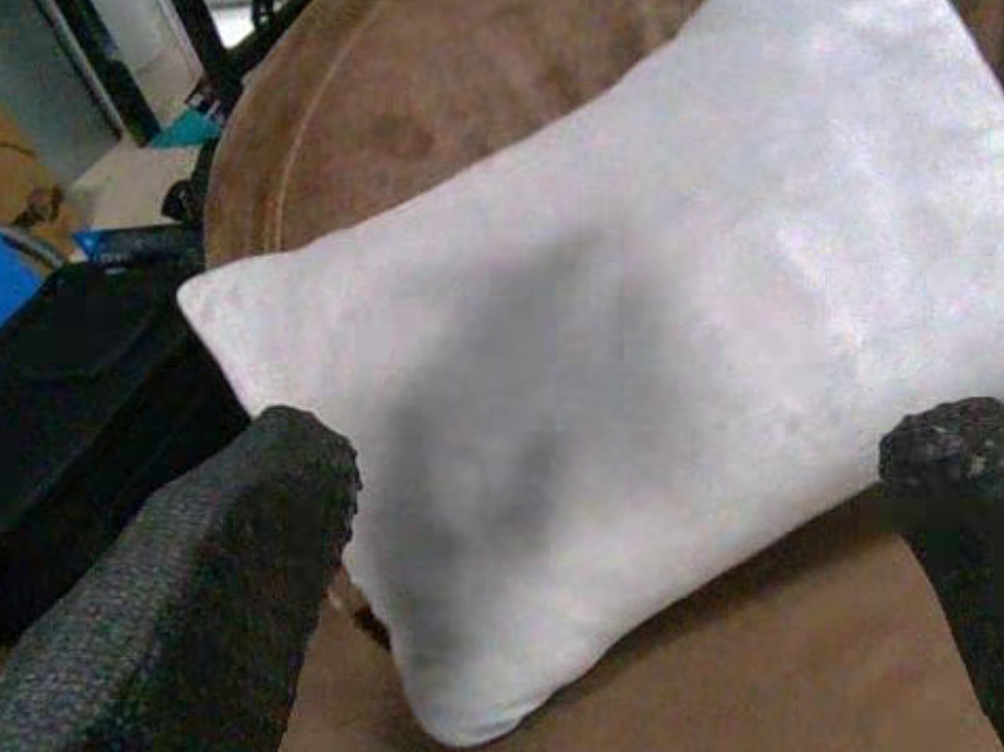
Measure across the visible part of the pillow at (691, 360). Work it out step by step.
Actual size ≈ 21.9 cm
Endpoints: (554, 124), (789, 529)
Apparent size = √((789 - 554)² + (529 - 124)²) = 468 px
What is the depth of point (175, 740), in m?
0.064
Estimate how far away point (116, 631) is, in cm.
6.2
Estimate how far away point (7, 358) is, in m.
1.001
